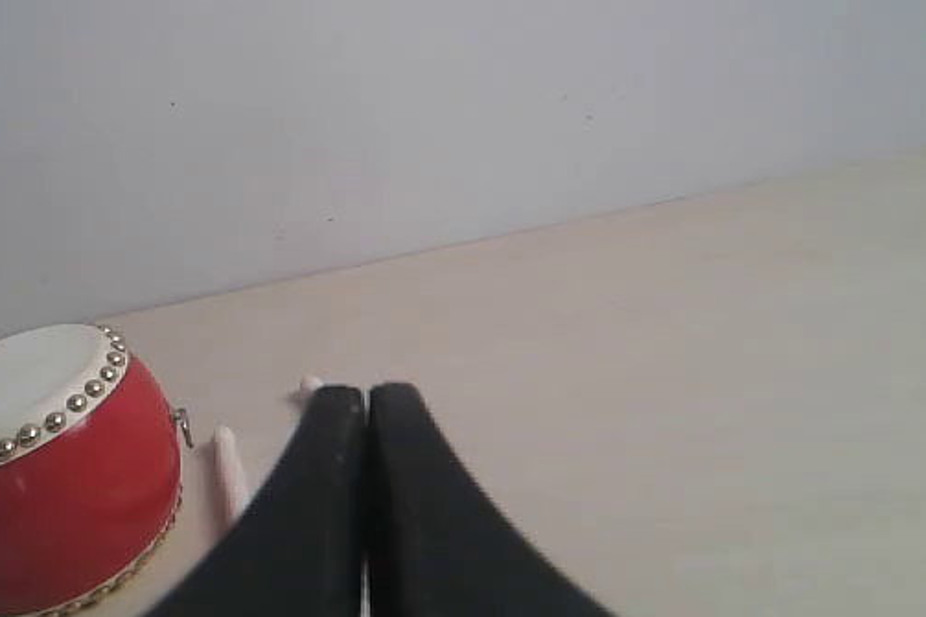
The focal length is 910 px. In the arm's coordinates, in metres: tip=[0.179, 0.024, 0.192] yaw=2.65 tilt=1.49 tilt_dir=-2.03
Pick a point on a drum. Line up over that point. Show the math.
Drum: at (32, 485)
Going straight down, the gripper lands: below the picture
Offset right in the picture ≈ -0.195 m
Offset up in the picture ≈ 0.224 m
Picture right, in the arm's axes = (cos(yaw), sin(yaw)) = (cos(2.65), sin(2.65)) = (-0.882, 0.472)
Picture up, in the arm's axes = (-sin(yaw), cos(yaw)) = (-0.472, -0.882)
Move = offset right × picture right + offset up × picture up = -0.195 × (-0.882, 0.472) + 0.224 × (-0.472, -0.882) = (0.066, -0.290) m
Goal = tip + move = (0.179, 0.024) + (0.066, -0.290) = (0.245, -0.266) m
Length of the move = √(0.066² + (-0.290)²) = 0.297 m
Already lined up (within 0.02 m)? 0.297 ≥ 0.02, so no
